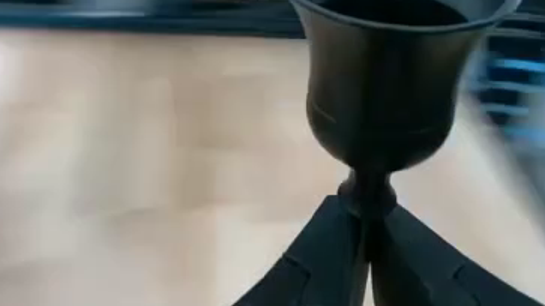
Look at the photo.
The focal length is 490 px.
- the spot at column 436, row 105/the spot at column 523, row 237 closer to camera: spot at column 436, row 105
- the spot at column 254, row 179 distance from the spot at column 298, row 290 (centimeters): 38.6
- the spot at column 395, row 164 distance from lens (centimeters): 9.1
- depth at the spot at column 254, row 179 (centimeters): 45.2
- the spot at column 86, row 77-the spot at column 298, row 290 closer to camera: spot at column 298, row 290
- range the spot at column 14, row 90 to the spot at column 86, row 77 (centimeters): 6.8
- measured depth of the spot at column 14, row 90 (centimeters): 49.9
